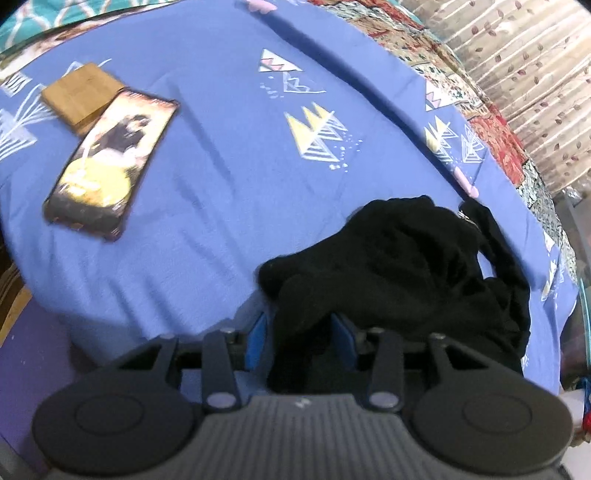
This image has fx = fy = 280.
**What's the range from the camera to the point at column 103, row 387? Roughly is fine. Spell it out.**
Fifty-three millimetres

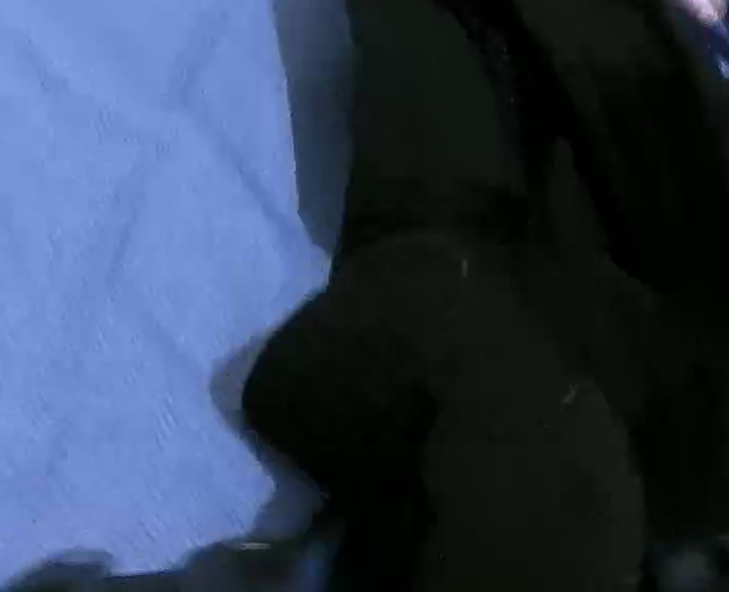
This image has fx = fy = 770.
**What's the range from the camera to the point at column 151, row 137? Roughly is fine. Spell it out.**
One hundred seventy-seven millimetres

